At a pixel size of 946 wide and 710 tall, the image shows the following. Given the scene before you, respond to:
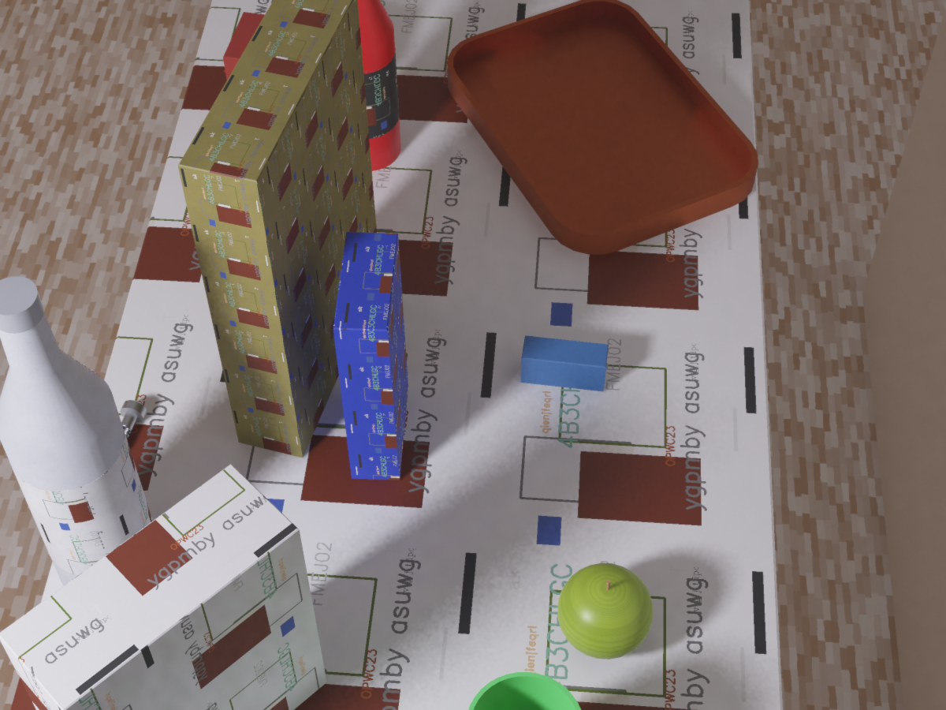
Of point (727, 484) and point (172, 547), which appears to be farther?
point (727, 484)

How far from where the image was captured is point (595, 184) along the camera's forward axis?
1.380 meters

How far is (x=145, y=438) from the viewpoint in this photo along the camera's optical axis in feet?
3.990

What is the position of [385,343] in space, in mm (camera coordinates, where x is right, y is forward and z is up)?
(-60, 1057, 8)

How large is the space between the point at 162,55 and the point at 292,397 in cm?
175.8

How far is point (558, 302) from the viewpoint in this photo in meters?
1.299

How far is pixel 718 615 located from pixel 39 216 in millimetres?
1702

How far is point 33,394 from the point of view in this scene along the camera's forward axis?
95.6cm

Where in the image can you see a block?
(564, 363)

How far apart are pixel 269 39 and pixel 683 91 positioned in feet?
1.730

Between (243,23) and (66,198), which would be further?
(66,198)

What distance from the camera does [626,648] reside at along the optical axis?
1.063m

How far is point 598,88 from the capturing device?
1457mm

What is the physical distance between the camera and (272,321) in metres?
1.074

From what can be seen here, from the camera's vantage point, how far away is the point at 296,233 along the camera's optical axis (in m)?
1.063

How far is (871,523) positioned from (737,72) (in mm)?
886

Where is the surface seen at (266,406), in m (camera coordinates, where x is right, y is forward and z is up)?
(-0.154, 1.160, -0.039)

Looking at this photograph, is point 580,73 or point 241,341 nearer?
point 241,341
